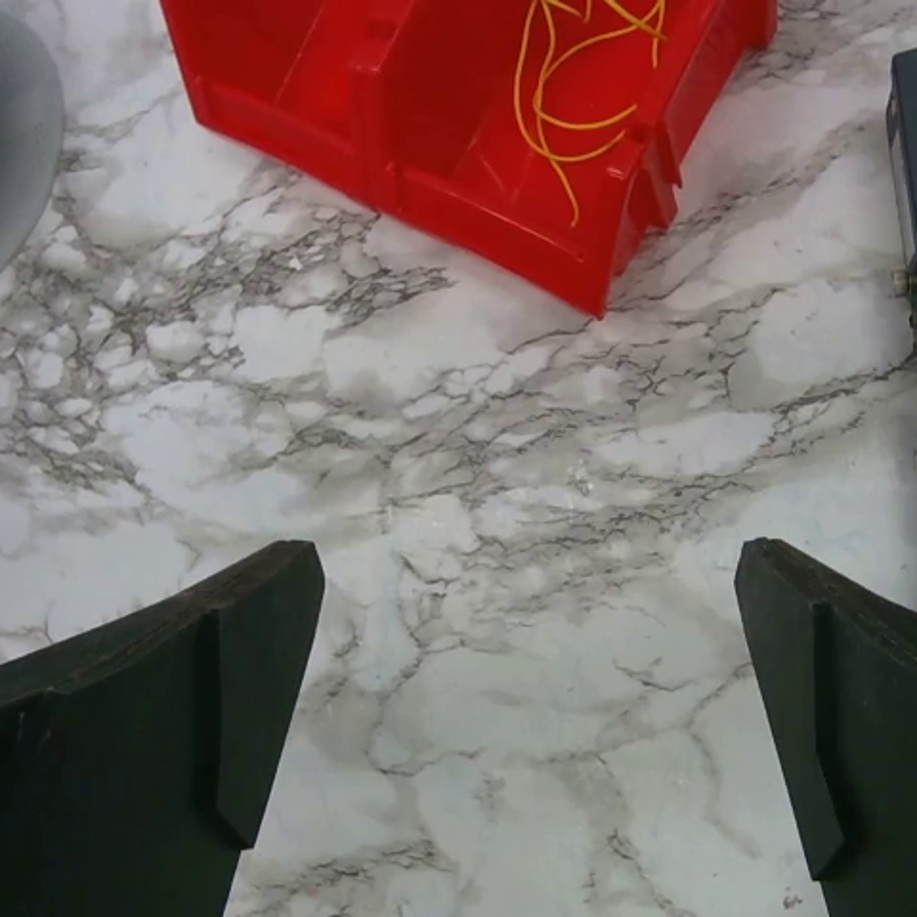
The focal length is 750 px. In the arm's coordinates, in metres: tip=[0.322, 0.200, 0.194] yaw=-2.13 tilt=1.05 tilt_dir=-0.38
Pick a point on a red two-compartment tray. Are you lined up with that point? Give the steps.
Red two-compartment tray: at (384, 96)
Where the gripper would land if lowered straight down: (671, 569)
Error right in the picture ≈ -0.094 m
Error up in the picture ≈ 0.186 m
Picture right, in the arm's axes = (cos(yaw), sin(yaw)) = (cos(-2.13), sin(-2.13)) = (-0.531, -0.848)
Picture up, in the arm's axes = (-sin(yaw), cos(yaw)) = (0.848, -0.531)
Move = error right * picture right + error up * picture up = -0.094 * (-0.531, -0.848) + 0.186 * (0.848, -0.531) = (0.208, -0.019) m
Target = tip + move = (0.322, 0.200) + (0.208, -0.019) = (0.530, 0.181) m
Distance to move = sqrt(0.208^2 + (-0.019)^2) = 0.209 m
Lined up (within 0.02 m)? 0.209 >= 0.02, so no
